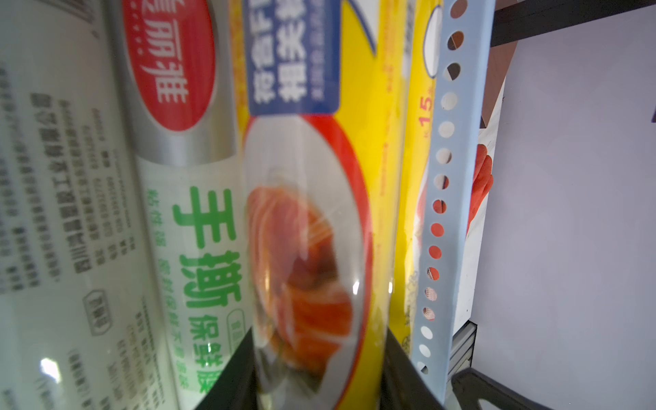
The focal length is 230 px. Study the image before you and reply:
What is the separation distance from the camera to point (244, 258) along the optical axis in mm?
94

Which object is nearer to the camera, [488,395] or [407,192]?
[407,192]

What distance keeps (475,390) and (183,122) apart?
0.206m

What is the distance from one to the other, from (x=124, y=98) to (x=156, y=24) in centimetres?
2.4

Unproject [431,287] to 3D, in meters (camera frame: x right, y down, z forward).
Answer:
(0.076, 0.056, 0.162)

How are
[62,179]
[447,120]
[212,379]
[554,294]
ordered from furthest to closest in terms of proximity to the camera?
1. [554,294]
2. [447,120]
3. [212,379]
4. [62,179]

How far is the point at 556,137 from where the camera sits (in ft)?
1.138

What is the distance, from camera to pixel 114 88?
7.1 cm

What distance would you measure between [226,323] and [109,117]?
0.079 meters

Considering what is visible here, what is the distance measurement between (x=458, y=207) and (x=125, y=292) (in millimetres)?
163

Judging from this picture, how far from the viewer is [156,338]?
0.086m

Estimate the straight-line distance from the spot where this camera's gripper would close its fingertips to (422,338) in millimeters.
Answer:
116

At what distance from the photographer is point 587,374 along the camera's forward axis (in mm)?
361

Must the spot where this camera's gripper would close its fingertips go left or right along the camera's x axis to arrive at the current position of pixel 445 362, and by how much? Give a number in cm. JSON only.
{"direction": "right", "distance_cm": 8.7}

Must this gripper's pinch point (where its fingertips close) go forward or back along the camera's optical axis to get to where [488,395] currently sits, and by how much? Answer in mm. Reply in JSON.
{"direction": "forward", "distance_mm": 45}

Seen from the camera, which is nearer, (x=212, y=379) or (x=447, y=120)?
(x=212, y=379)

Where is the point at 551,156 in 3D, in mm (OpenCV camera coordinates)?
(351, -66, 354)

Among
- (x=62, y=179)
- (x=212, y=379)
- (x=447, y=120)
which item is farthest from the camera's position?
(x=447, y=120)

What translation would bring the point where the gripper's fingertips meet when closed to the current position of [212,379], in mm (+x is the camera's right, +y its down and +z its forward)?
(-46, 18, 0)

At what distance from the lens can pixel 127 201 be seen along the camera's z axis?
0.243ft

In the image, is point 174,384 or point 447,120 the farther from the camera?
point 447,120

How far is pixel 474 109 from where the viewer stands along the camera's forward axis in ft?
0.421

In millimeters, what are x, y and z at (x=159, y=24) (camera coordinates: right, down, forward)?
(-49, -50, 69)

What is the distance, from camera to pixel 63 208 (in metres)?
0.062

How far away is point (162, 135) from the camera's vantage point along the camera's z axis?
0.245 ft

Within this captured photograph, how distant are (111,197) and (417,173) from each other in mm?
111
